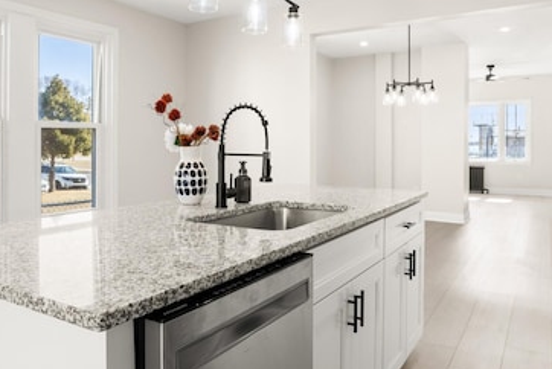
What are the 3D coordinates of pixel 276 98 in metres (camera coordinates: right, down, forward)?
(0.00, -0.84, 4.52)

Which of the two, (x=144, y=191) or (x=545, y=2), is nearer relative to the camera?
(x=545, y=2)

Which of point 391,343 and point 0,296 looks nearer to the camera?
point 0,296

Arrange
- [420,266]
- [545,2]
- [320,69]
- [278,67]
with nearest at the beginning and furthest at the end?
[420,266]
[545,2]
[278,67]
[320,69]

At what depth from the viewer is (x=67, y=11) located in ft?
12.1

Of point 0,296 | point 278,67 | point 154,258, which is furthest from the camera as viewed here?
point 278,67

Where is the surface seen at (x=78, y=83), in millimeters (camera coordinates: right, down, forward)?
(-1726, -887, 3940)

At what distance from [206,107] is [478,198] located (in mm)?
7068

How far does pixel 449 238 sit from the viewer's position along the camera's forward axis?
5882 mm

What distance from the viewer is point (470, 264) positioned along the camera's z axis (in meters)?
4.70

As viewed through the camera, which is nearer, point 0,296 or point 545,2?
point 0,296

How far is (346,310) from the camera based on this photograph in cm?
173

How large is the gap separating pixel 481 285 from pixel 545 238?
2421 millimetres

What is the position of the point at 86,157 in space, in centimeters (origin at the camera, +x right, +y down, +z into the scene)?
(-169, -24, 406)

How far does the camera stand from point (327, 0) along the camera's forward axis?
417 centimetres

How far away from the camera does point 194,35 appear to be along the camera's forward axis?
4953mm

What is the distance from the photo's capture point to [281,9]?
437 cm

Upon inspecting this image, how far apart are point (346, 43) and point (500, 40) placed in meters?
2.00

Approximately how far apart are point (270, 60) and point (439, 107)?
137 inches

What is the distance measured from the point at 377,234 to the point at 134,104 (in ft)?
10.2

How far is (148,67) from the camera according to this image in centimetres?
452

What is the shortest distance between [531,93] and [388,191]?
9173 mm

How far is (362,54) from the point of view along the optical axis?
7563 millimetres
